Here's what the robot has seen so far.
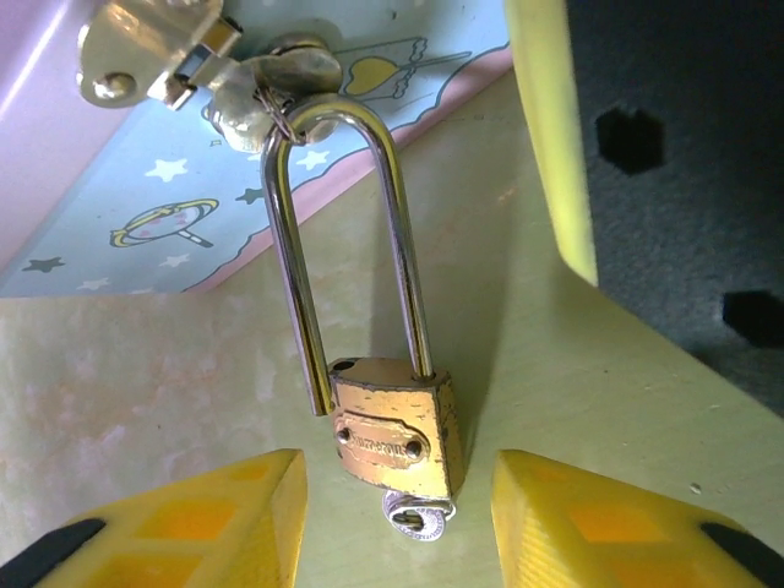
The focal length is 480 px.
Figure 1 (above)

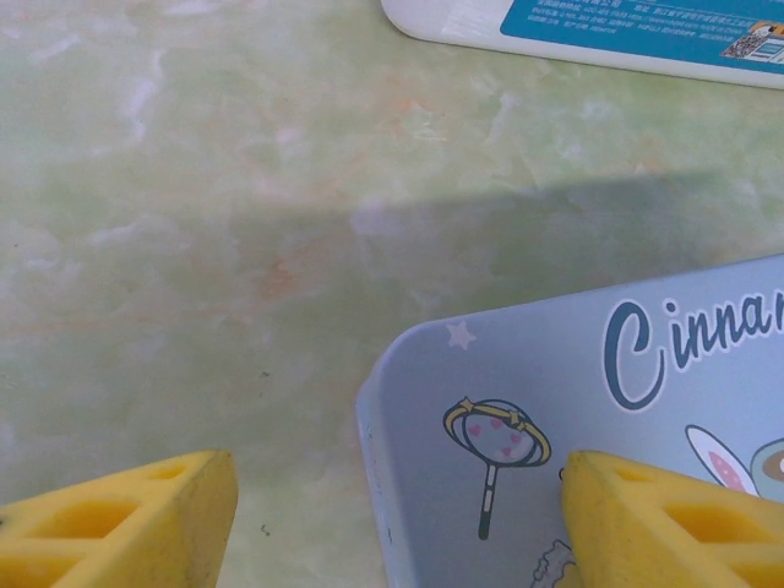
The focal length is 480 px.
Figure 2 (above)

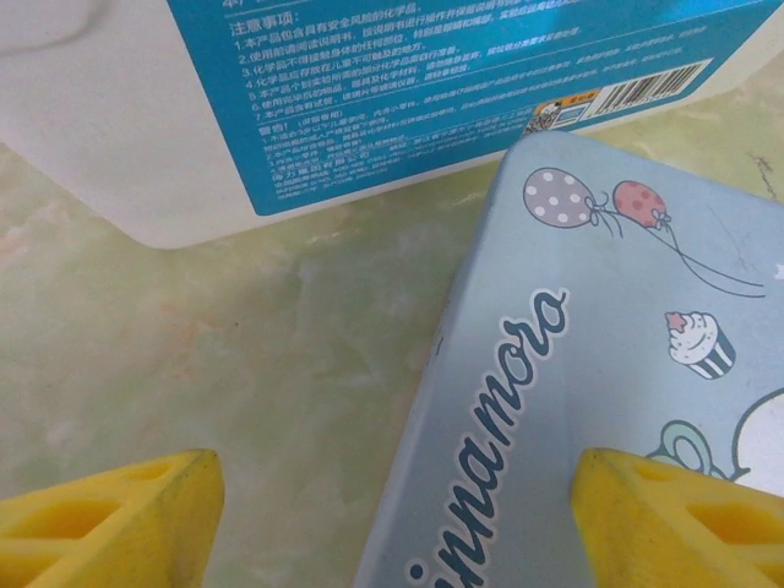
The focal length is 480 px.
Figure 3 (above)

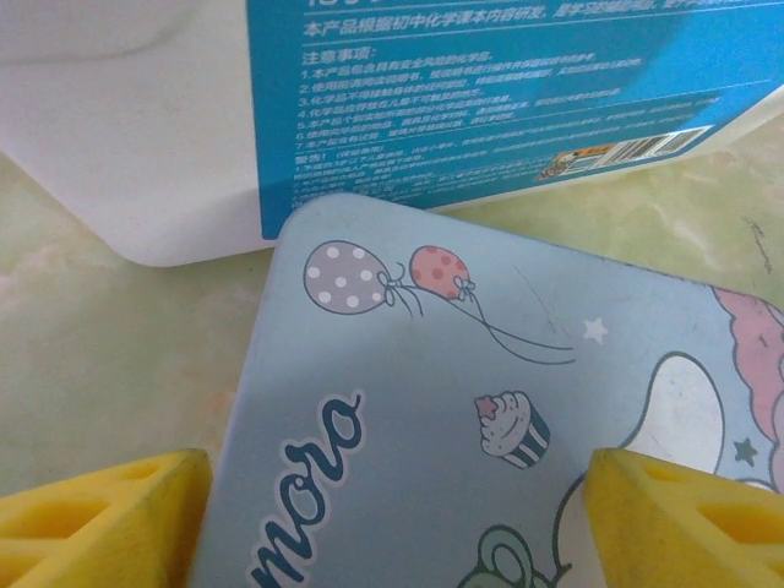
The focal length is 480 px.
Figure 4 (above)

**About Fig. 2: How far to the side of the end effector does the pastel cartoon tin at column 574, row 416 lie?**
Right 0.037 metres.

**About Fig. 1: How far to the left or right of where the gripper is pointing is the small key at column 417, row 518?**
Right 0.004 metres.

